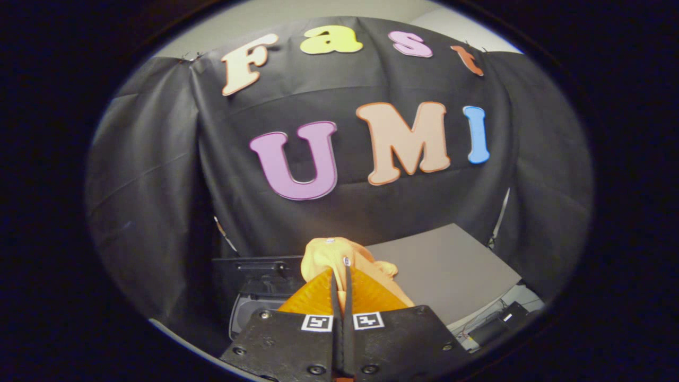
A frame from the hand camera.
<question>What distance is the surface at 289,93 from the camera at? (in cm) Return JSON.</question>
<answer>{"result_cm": 44.9}</answer>
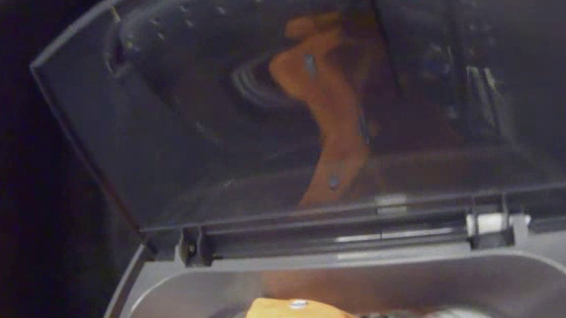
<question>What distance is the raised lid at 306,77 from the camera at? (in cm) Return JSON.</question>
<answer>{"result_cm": 18.7}</answer>
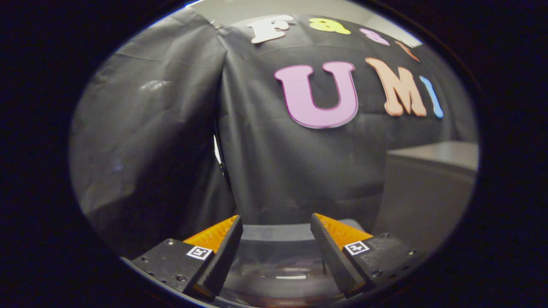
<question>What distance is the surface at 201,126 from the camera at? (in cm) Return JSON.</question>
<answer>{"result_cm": 35.7}</answer>
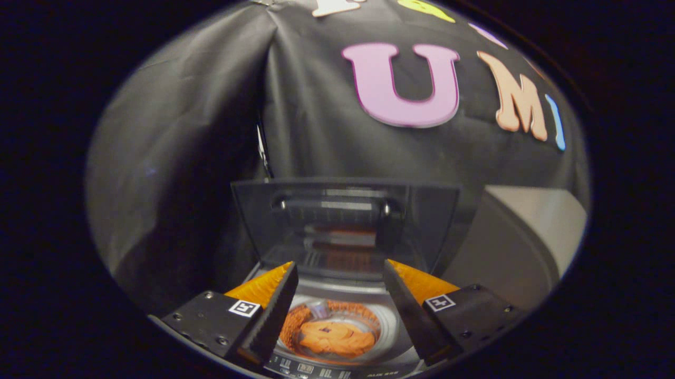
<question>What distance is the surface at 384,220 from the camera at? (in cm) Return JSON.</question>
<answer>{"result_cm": 24.7}</answer>
